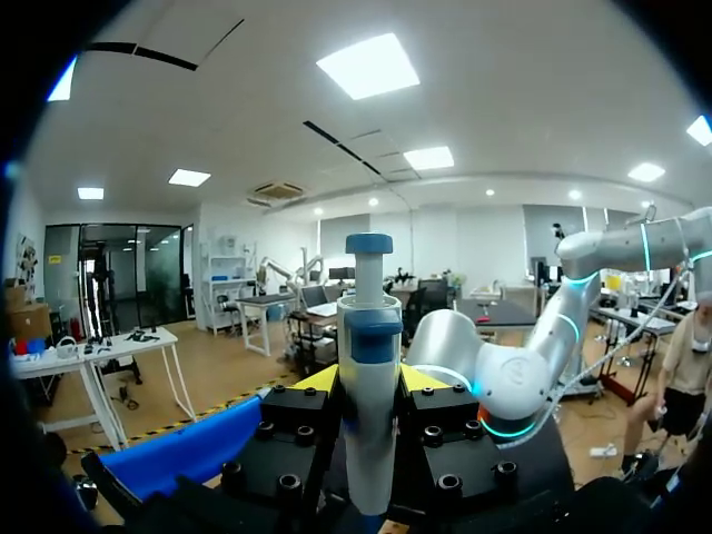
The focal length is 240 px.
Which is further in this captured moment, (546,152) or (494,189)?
(494,189)

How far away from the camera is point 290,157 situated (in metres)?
2.678

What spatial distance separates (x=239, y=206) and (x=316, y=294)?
357.4cm

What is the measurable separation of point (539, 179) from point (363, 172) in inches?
110.81

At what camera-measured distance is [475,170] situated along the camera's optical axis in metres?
3.110

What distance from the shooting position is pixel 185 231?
448.3cm

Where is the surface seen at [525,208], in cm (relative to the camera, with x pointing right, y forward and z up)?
(346.1, 417.7, 153.0)

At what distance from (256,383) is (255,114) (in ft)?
8.798

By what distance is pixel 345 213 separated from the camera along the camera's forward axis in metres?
5.675

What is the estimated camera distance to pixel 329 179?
364.0 centimetres

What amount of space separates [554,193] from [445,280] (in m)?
2.888

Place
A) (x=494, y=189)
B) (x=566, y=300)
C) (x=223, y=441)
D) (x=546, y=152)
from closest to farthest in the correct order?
1. (x=223, y=441)
2. (x=566, y=300)
3. (x=546, y=152)
4. (x=494, y=189)

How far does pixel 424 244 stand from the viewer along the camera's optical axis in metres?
5.178

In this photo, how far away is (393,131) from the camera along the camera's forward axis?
2203 millimetres

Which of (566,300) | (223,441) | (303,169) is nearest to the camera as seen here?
(223,441)

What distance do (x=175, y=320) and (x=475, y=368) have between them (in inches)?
247.51

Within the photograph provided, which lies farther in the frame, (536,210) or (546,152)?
(536,210)

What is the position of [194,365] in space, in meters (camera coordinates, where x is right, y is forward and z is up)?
(-2.223, 2.279, -1.117)

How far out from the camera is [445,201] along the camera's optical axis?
4673 millimetres

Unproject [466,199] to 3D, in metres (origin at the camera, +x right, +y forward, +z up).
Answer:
(2.067, 4.437, 1.642)

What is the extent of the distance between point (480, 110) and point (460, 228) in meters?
3.404

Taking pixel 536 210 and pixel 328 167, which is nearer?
pixel 328 167

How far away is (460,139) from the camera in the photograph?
88.19 inches
